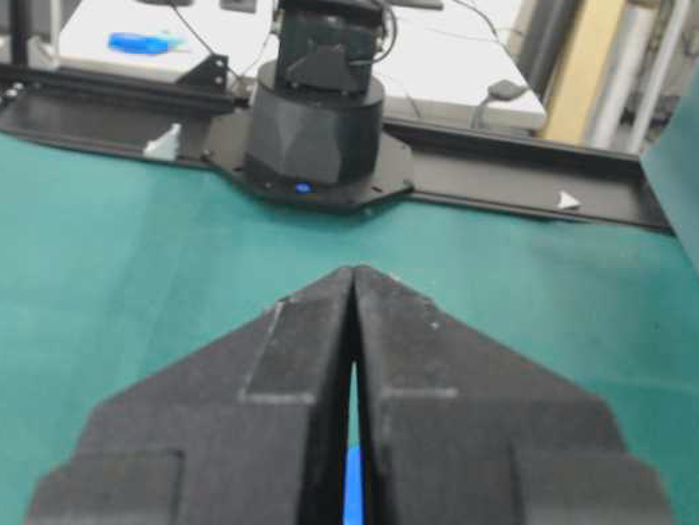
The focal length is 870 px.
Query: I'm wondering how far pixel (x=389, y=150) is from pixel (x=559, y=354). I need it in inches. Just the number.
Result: 12.3
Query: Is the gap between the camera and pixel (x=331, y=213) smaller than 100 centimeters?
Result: yes
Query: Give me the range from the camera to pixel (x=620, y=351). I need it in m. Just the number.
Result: 0.616
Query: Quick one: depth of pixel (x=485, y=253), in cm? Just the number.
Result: 71.9
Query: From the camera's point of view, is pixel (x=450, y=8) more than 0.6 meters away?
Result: yes
